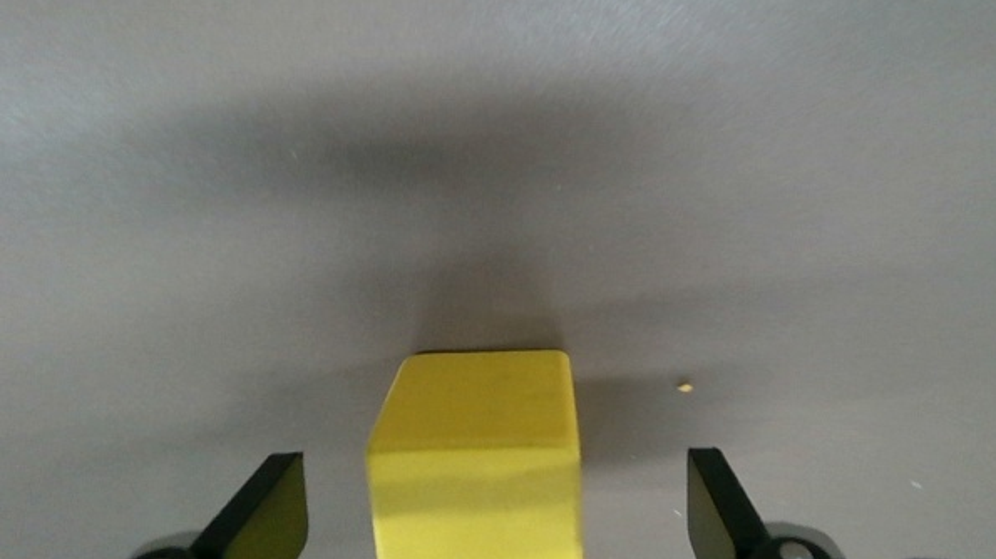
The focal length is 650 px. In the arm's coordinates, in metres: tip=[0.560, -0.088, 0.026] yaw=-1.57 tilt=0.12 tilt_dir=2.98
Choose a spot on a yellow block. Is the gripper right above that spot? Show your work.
Yellow block: at (481, 502)
Where the gripper would land: (497, 462)
Gap right in the image ≈ -0.003 m
Gap up in the image ≈ -0.001 m
Image right, in the arm's axes = (cos(yaw), sin(yaw)) = (cos(-1.57), sin(-1.57)) = (0.001, -1.000)
Image up, in the arm's axes = (-sin(yaw), cos(yaw)) = (1.000, 0.001)
Move = gap right · image right + gap up · image up = -0.003 · (0.001, -1.000) + (-0.001) · (1.000, 0.001) = (-0.001, 0.003) m
New position = tip + move = (0.560, -0.088) + (-0.001, 0.003) = (0.559, -0.085) m
Distance to move = √((-0.001)² + 0.003²) = 0.003 m
Lined up (within 0.02 m)? 0.003 < 0.02, so yes
